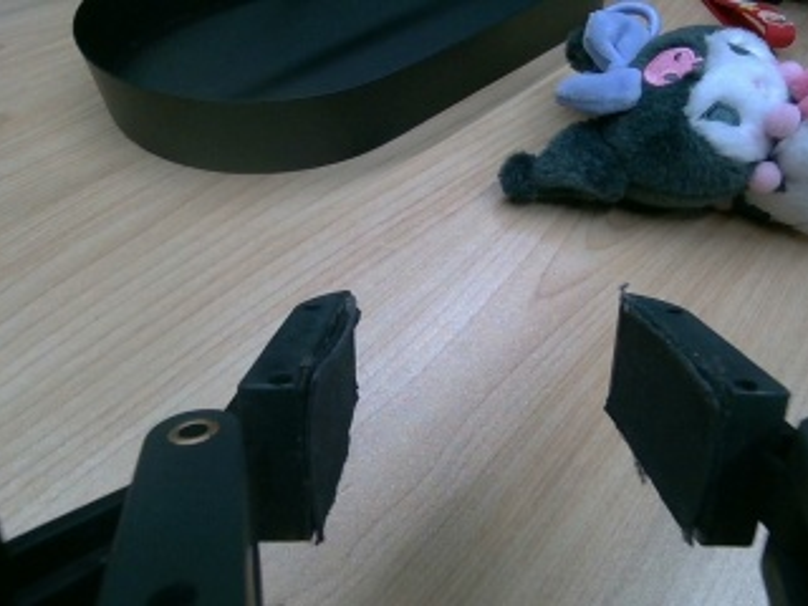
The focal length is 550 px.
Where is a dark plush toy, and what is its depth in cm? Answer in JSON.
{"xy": [670, 152], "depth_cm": 17.9}
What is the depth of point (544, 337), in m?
0.169
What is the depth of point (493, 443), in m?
0.146
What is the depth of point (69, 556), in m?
0.062
